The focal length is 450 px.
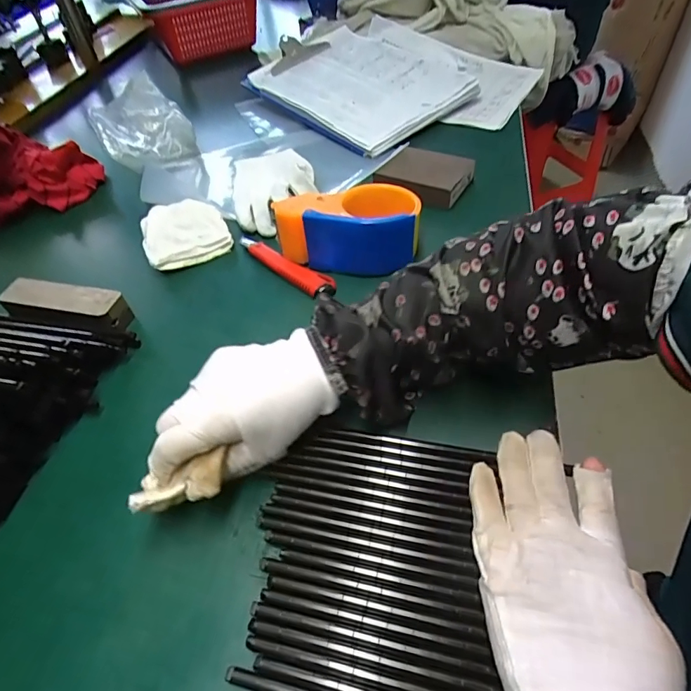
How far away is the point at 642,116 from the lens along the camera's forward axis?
77.71 inches

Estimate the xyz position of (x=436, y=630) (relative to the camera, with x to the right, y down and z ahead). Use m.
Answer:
(0.049, 0.153, 0.239)

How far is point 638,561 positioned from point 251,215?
550 mm

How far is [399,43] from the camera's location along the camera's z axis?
0.748 metres

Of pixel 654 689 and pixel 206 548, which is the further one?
pixel 206 548

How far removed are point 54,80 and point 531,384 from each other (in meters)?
1.146

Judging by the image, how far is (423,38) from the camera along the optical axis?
76.4 cm

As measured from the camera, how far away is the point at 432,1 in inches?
30.54

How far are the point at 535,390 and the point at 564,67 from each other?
737 millimetres

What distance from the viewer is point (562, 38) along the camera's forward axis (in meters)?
0.744

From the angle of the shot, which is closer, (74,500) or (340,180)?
(74,500)

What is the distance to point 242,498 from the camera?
30.3 centimetres

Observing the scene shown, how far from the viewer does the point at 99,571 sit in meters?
0.284

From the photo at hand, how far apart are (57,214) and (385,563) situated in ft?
1.946

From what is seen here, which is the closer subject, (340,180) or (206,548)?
(206,548)

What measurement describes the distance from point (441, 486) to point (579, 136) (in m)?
2.392

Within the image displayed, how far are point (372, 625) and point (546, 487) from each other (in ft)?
0.418

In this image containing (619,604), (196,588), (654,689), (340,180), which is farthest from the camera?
(340,180)

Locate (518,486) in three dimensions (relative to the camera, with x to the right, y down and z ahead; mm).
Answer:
(105, 86, 272)

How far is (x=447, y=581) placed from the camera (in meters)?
0.254

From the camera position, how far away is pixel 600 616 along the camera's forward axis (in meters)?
0.208

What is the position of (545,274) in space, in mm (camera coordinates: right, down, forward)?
(119, -42, 265)

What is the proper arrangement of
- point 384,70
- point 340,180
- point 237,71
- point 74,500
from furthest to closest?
point 237,71 > point 384,70 > point 340,180 > point 74,500
